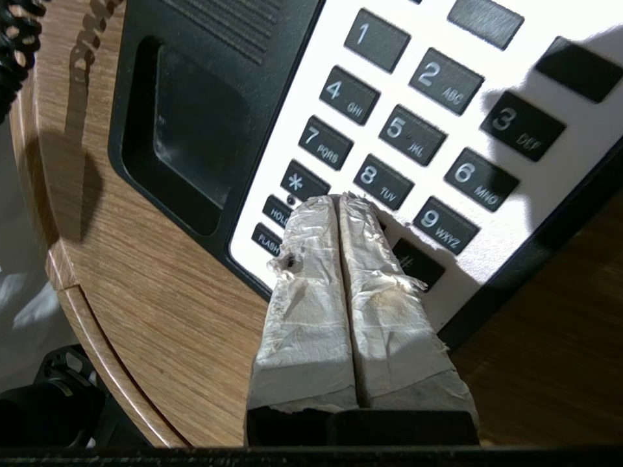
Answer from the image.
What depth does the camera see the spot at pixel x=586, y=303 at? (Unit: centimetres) 13.1 cm
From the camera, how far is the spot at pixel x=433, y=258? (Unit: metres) 0.118 m
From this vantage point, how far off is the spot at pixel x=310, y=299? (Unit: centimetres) 9.1 cm
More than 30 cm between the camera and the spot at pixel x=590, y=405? No
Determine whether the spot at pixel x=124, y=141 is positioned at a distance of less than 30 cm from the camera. Yes
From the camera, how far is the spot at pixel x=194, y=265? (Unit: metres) 0.200 m
